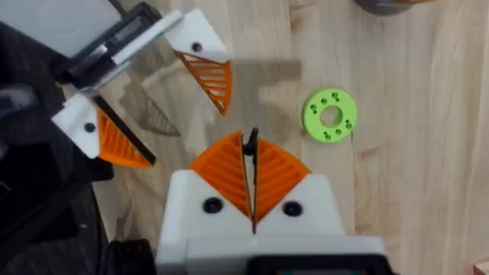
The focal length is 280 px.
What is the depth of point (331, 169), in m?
0.49
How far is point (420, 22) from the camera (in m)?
0.44
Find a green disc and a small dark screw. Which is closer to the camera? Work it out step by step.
Green disc: pixel (330, 98), depth ~ 44.2 cm
Small dark screw: pixel (212, 205), depth ~ 13.9 cm
Compare the depths: 13.9 < 44.2
Answer: small dark screw
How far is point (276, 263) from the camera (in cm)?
10.3
